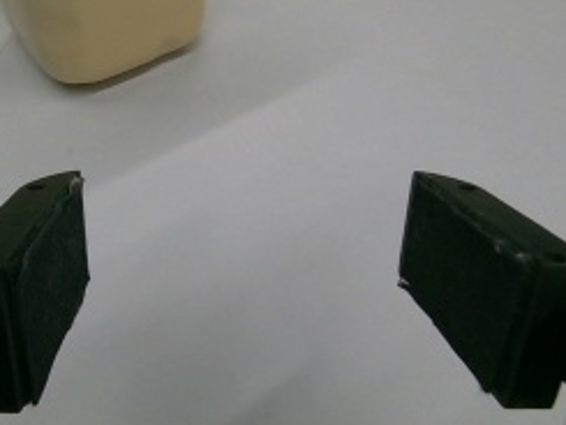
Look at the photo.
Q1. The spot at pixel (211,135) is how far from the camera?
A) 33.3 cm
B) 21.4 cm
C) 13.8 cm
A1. B)

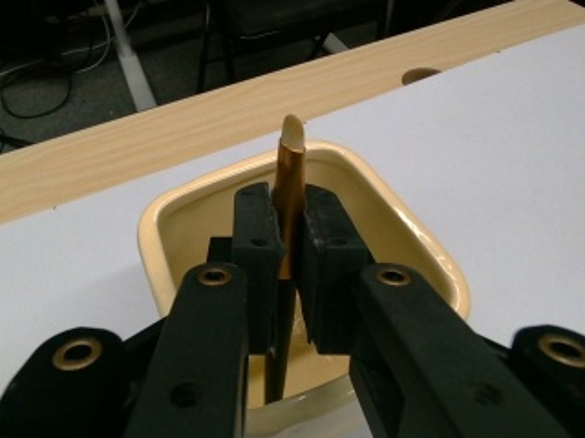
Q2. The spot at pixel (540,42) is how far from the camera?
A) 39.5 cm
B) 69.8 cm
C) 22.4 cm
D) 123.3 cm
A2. A)

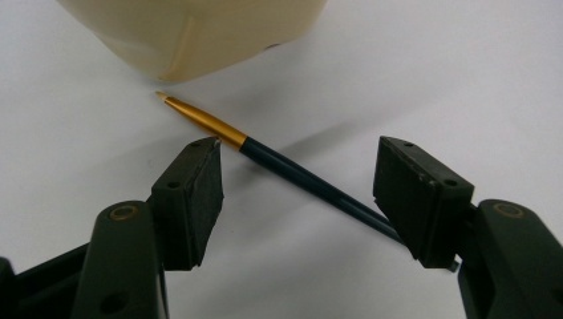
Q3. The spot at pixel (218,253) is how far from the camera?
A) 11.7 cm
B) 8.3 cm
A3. A)

